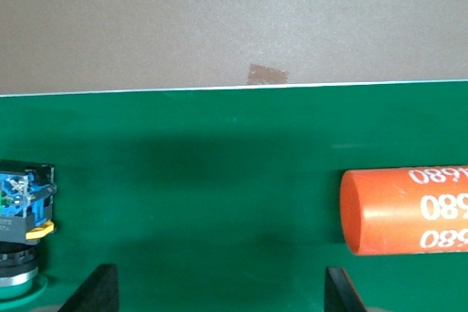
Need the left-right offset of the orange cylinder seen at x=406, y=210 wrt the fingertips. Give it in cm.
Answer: Probably 9.2 cm to the right.
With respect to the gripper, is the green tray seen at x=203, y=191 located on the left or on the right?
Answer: The green tray seen at x=203, y=191? left.
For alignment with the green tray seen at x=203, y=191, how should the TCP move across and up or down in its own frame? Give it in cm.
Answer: Move the gripper 1.5 cm to the left and 2.9 cm up.
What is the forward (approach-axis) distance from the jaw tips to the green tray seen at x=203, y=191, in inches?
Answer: The green tray seen at x=203, y=191 is 1.9 in ahead.
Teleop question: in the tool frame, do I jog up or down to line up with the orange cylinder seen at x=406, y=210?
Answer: Shift up.
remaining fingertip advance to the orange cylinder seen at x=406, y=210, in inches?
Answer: Approximately 0.7 in.
